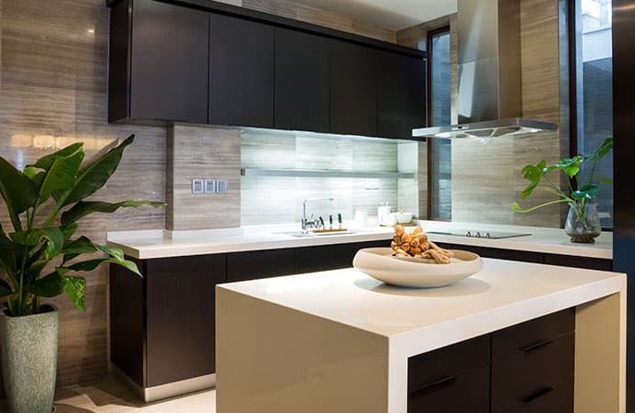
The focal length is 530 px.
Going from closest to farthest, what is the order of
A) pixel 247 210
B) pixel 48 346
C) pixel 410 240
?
pixel 410 240 → pixel 48 346 → pixel 247 210

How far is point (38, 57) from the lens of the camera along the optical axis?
10.8ft

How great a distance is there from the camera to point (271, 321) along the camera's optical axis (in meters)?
1.58

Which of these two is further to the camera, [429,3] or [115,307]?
[429,3]

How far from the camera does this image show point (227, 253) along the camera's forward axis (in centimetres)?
339

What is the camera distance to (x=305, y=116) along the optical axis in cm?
404

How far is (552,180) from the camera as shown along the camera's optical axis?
3974mm

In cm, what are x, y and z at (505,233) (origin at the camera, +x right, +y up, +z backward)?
(143, -20, -406)

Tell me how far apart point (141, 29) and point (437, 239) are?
2.48m

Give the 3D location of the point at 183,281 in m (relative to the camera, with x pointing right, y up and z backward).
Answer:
(-0.81, -0.45, -3.22)

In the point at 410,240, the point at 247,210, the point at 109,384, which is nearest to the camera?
the point at 410,240

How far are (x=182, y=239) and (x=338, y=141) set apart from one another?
1.83 metres

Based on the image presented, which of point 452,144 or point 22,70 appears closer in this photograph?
point 22,70

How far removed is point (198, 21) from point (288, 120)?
93cm

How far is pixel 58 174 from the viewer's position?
2647 mm

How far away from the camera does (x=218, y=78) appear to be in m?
3.57

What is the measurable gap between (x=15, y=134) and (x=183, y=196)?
108cm

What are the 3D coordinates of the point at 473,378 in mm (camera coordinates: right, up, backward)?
(467, -515, -1614)

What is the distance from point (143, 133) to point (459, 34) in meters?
2.60

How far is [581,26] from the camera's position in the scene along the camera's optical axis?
156 inches

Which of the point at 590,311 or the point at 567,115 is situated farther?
the point at 567,115

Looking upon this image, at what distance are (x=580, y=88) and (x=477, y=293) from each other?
2915 mm

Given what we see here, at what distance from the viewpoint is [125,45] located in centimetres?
328
